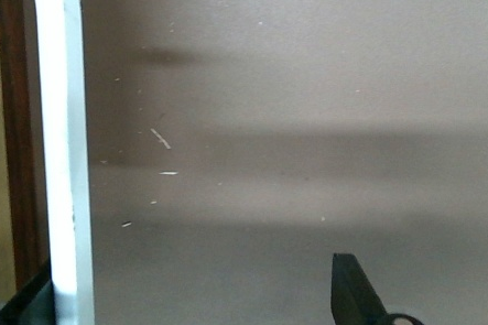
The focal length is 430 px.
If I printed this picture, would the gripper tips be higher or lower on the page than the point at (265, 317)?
higher
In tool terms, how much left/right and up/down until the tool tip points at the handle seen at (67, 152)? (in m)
left by 0.035 / up by 0.052
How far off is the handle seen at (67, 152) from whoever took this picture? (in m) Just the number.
0.117
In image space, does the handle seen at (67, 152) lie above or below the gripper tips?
above
